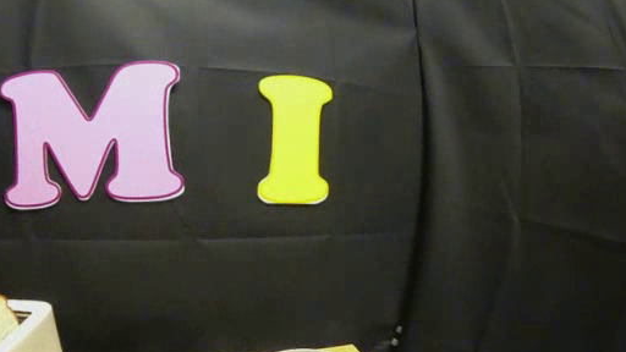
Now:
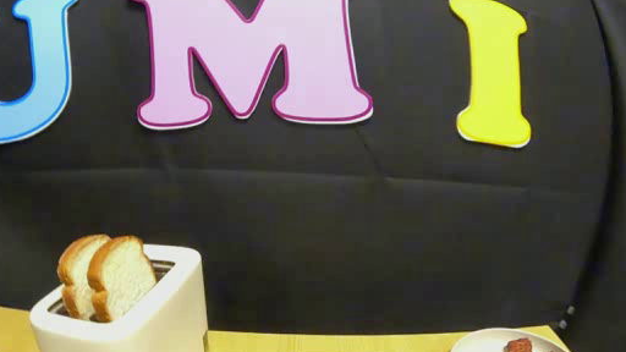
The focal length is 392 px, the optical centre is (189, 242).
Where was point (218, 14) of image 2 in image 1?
[66, 112]
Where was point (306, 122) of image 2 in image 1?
[132, 201]
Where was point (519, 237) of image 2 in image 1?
[328, 274]
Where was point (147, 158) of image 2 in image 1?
[13, 231]
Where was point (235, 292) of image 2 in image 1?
[87, 331]
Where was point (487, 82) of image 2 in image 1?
[286, 152]
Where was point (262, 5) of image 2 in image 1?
[100, 105]
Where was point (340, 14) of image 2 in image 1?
[161, 109]
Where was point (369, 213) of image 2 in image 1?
[186, 266]
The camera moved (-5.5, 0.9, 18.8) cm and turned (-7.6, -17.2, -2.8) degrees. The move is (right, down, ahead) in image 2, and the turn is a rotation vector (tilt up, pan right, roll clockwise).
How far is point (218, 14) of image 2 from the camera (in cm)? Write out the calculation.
Same point in image 1: (66, 112)
Lens distortion: too large to triangulate
Depth by eye ≈ 48.6 cm
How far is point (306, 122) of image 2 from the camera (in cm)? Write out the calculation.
Same point in image 1: (132, 201)
Lens distortion: too large to triangulate
Depth by eye ≈ 53.0 cm
